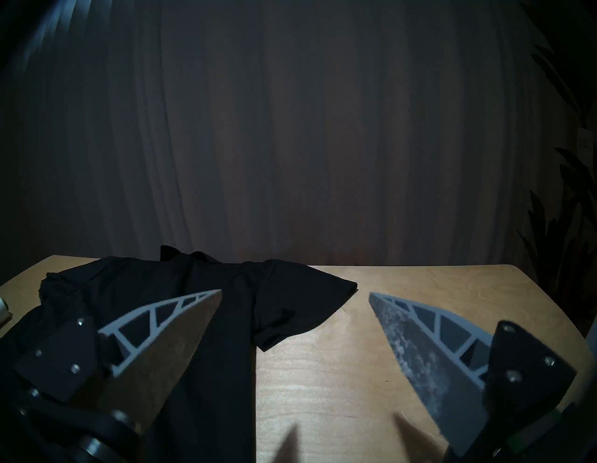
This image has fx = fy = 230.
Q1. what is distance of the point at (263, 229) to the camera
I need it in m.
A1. 1.091

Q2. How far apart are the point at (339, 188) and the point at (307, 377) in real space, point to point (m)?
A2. 0.839

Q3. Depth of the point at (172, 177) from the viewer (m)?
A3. 1.031

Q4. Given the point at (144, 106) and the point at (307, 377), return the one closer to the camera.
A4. point at (307, 377)

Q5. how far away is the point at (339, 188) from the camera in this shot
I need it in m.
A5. 0.968

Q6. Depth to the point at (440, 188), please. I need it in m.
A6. 0.849

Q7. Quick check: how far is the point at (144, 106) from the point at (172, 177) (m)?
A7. 0.360

